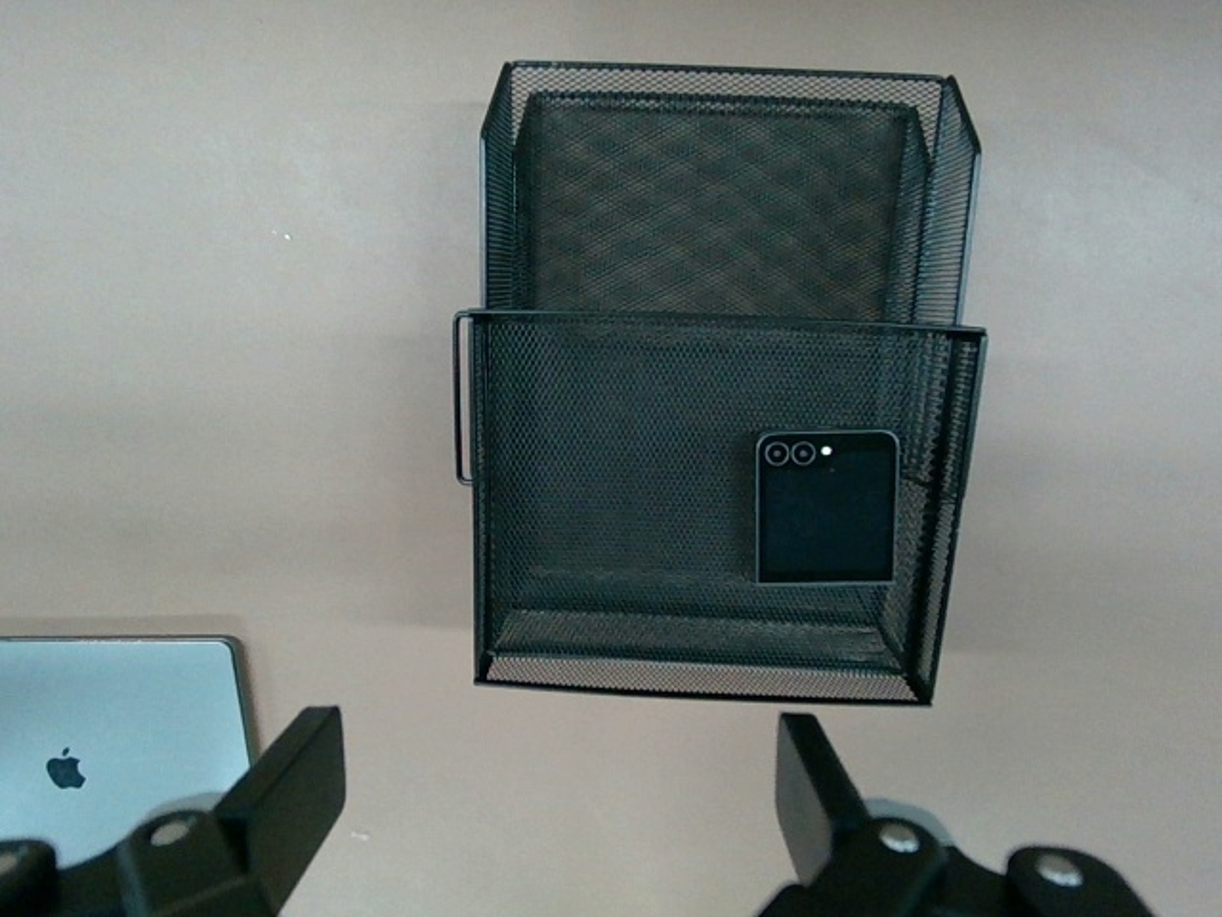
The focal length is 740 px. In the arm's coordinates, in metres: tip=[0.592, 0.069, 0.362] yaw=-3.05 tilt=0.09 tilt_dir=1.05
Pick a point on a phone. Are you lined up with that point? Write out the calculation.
Phone: at (825, 482)
Going straight down, the gripper lands at: (622, 447)
Gap right in the image ~ 0.109 m
Gap up in the image ~ 0.007 m, ignoring height (the point only appears below the landing spot because of the viewpoint)
Image right, in the arm's axes = (cos(yaw), sin(yaw)) = (cos(-3.05), sin(-3.05)) = (-0.996, -0.091)
Image up, in the arm's axes = (-sin(yaw), cos(yaw)) = (0.091, -0.996)
Move = gap right * image right + gap up * image up = 0.109 * (-0.996, -0.091) + 0.007 * (0.091, -0.996) = (-0.108, -0.017) m
New position = tip + move = (0.592, 0.069) + (-0.108, -0.017) = (0.484, 0.052) m
Distance to move = sqrt((-0.108)**2 + (-0.017)**2) = 0.109 m
Lined up (within 0.02 m)? 0.109 >= 0.02, so no
